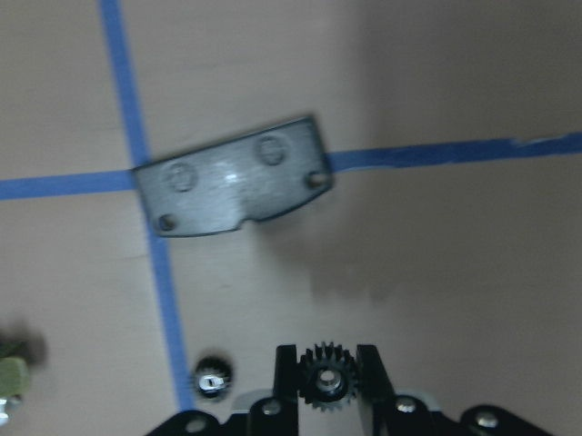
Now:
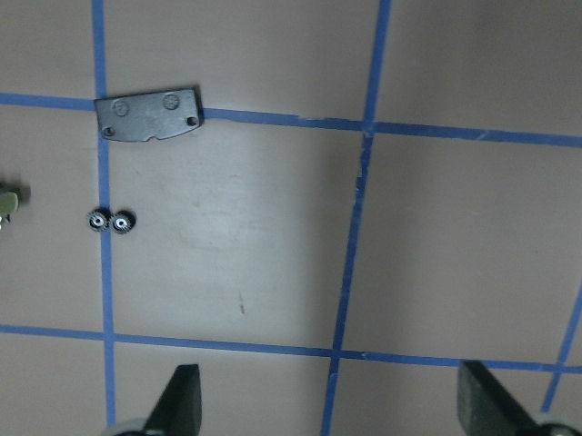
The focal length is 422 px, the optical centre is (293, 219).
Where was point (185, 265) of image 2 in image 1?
hidden
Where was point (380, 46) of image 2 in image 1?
out of view
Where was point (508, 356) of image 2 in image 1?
out of view
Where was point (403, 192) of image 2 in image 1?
out of view
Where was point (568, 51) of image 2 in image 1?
out of view
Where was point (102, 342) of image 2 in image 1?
out of view
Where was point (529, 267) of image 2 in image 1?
out of view
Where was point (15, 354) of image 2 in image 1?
out of view
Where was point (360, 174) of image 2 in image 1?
out of view
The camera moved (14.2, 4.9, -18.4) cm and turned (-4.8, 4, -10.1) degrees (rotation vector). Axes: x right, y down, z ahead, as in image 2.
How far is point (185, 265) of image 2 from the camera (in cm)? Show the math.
In image 1: hidden, so can't triangulate
Estimated depth: about 42.2 cm
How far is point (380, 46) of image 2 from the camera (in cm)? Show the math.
In image 1: out of view, so can't triangulate
Estimated depth: about 36.1 cm
